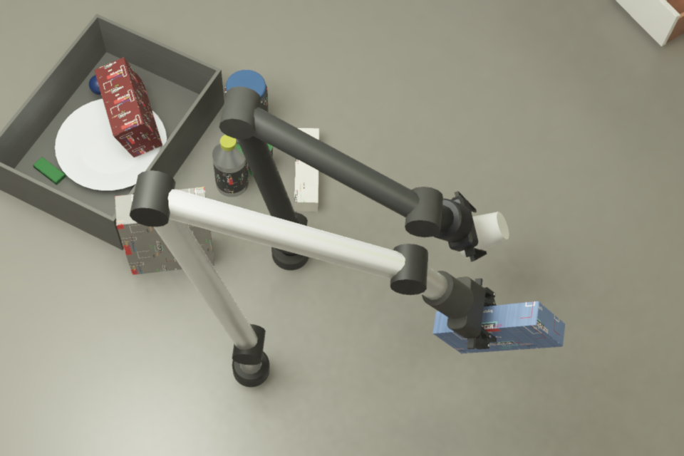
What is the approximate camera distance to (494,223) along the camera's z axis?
72.09 inches

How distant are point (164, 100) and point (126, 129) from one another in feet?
0.670

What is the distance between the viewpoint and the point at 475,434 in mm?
1879

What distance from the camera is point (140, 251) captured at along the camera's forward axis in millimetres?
1921

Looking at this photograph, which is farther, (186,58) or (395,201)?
(186,58)

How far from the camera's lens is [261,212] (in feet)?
6.817

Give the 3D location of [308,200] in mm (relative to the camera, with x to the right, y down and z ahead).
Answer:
(-68, -55, 2052)

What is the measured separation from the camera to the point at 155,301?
1.975 meters

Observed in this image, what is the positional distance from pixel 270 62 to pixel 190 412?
80.8 centimetres

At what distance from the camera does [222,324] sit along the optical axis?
1686 millimetres

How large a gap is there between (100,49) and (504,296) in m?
1.007

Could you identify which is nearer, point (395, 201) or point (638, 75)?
point (395, 201)

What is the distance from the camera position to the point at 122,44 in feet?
7.172

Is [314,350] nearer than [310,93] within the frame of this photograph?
Yes

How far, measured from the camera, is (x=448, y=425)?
74.21 inches

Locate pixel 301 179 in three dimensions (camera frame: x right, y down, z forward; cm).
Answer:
(-8.1, -9.7, 207.4)

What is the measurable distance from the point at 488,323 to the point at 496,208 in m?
0.536
